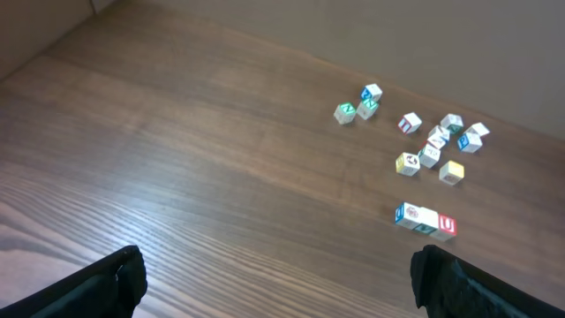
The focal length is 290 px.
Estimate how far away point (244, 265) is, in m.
0.399
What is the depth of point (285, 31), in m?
0.684
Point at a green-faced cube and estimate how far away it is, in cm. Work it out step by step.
Position in the image: (344, 114)
Edge pixels: (334, 116), (355, 110)
Span in the image = √((355 - 334)² + (116 - 110)²) = 22 px
Physical span ≈ 4.4 cm
Depth = focal length × physical span / span in the image = 290 × 4.4 / 22 = 58.0 cm
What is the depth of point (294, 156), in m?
0.521
